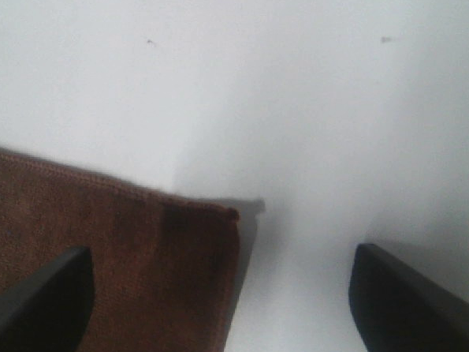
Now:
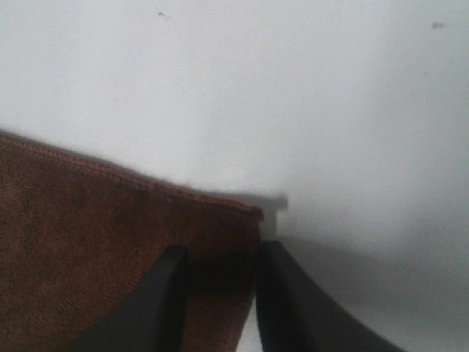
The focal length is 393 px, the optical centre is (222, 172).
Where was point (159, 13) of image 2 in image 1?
[148, 41]
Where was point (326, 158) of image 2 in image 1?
[298, 163]
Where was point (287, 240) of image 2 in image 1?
[267, 239]
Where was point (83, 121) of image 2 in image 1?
[85, 140]
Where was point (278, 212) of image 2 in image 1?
[258, 214]
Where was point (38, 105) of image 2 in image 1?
[46, 127]
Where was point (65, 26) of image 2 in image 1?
[68, 57]
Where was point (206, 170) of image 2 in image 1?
[194, 179]
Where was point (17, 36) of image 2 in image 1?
[27, 68]
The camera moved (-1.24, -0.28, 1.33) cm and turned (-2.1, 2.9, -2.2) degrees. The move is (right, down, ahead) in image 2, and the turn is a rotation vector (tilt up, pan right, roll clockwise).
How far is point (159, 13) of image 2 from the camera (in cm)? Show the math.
Match in image 1: (148, 41)
Lens distortion: small
With the camera's turn undone = (148, 41) rotated by (2.1, -2.9, 2.2) degrees = (132, 20)
Disparity in x = 132 - 159 = -27 px
Pixels from centre = 132 - 222 = -90 px
Depth = (focal length * move right - pixels from centre * move ahead) / disparity = (393 * (-1.24) - (-90) * 1.33) / (-27) = (-487.32 - (-119.7)) / (-27) = -367.62 / (-27) = 13.6 cm
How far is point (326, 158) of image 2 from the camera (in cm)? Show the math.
Match in image 1: (298, 163)
Lens distortion: small
With the camera's turn undone = (298, 163) rotated by (2.1, -2.9, 2.2) degrees = (278, 151)
Disparity in x = 278 - 326 = -48 px
Pixels from centre = 278 - 222 = 56 px
Depth = (focal length * move right - pixels from centre * move ahead) / disparity = (393 * (-1.24) - 56 * 1.33) / (-48) = (-487.32 - 74.48) / (-48) = -561.8 / (-48) = 11.7 cm
